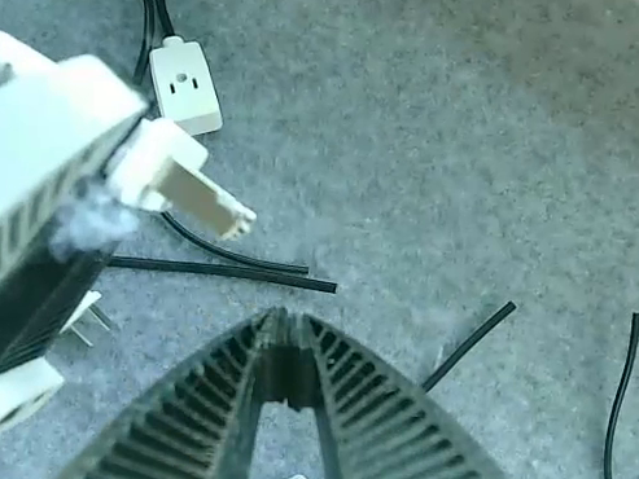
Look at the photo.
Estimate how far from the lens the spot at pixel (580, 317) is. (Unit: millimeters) 309 millimeters
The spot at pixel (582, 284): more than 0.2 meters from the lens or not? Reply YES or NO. YES
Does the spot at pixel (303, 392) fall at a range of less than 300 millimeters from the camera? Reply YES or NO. YES
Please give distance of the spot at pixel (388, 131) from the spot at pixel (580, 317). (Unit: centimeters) 14.5 centimeters
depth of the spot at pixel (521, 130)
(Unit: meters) 0.331 meters
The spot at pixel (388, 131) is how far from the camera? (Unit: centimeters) 33.1 centimeters
